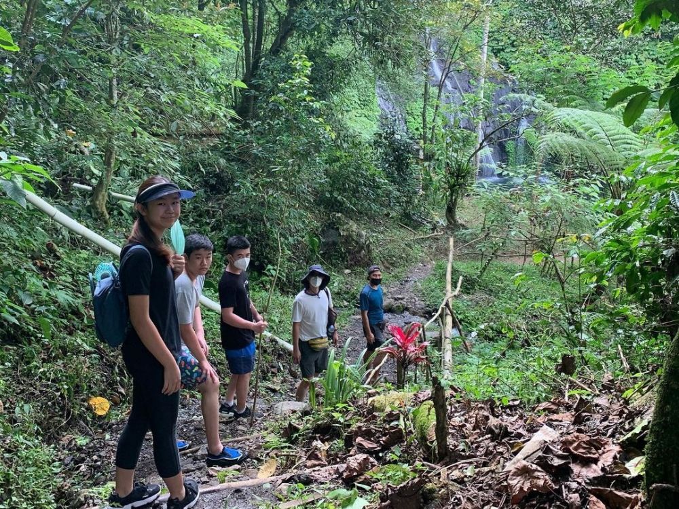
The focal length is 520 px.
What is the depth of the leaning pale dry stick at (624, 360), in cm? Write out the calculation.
Edge pixels: (617, 344), (628, 372)
Physical size ≈ 19.9 cm
Size in the image = √((628 - 617)² + (372 - 344)²) = 30 px
Distance = focal length × physical size / size in the image = 520 × 19.9 / 30 = 344.9 cm
